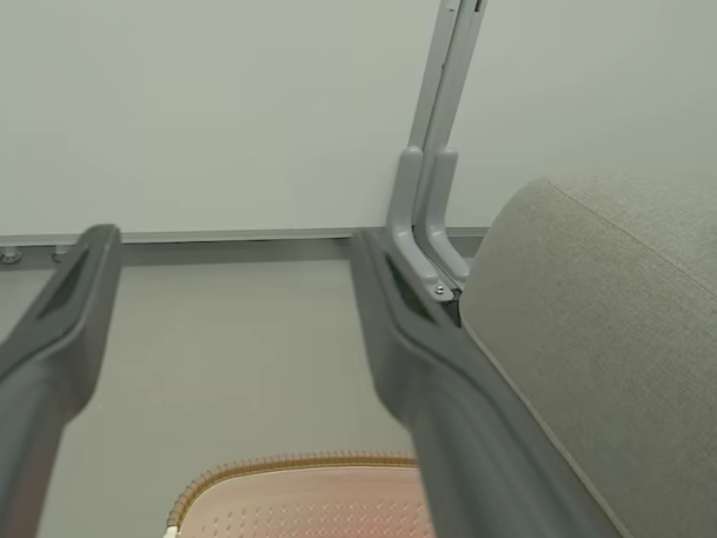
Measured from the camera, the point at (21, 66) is 70.4 cm away.
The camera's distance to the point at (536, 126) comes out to 109.3 cm.
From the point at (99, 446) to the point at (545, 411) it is 49.8 cm.
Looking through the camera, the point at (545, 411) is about 68.0 cm away.
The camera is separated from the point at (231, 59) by 82.0 cm.
